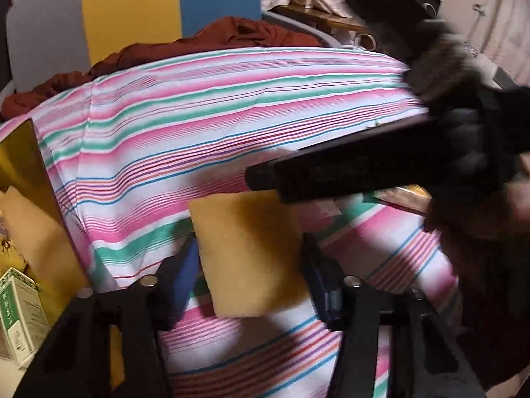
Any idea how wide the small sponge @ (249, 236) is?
54 mm
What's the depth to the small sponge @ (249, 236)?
115 mm
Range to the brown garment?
489 mm
